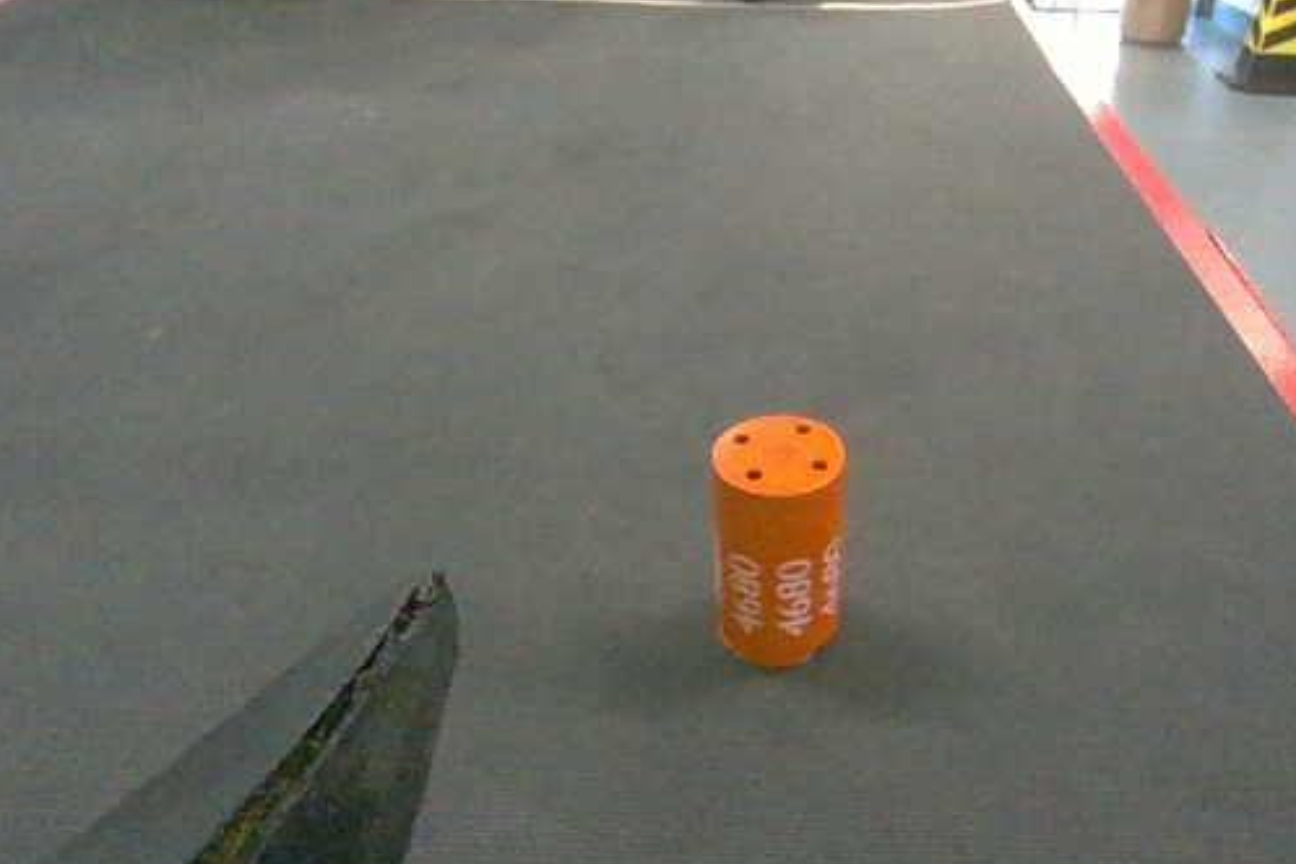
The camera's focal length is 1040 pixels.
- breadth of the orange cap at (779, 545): 4.2 cm
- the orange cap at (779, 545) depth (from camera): 34.3 cm
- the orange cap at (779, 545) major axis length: 9.0 cm
